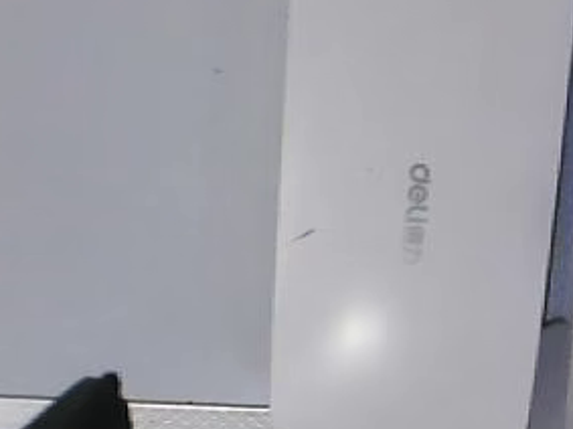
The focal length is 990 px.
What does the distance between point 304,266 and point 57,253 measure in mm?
72

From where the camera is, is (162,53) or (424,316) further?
(162,53)

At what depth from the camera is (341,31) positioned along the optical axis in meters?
0.210

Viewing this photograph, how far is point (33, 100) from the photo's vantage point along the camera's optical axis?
250mm

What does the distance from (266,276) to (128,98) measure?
0.055 m

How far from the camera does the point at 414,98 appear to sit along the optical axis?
0.689 ft

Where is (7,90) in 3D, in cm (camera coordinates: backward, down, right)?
(-25.0, -3.0, -6.7)

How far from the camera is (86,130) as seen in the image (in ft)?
0.823

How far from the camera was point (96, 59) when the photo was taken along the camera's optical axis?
0.247 meters

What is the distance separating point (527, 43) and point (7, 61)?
125mm

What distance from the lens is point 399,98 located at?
0.210 meters

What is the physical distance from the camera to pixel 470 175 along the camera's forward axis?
211mm

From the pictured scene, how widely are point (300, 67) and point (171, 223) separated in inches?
2.46

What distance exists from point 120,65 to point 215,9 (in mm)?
27

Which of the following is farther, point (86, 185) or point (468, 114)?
point (86, 185)

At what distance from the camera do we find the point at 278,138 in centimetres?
24.7

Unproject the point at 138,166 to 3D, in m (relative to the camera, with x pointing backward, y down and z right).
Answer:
(-0.252, -0.012, -0.036)

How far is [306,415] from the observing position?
0.232 meters

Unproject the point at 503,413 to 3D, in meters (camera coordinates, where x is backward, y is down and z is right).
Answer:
(-0.227, 0.046, 0.050)

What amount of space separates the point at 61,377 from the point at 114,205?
0.159 ft
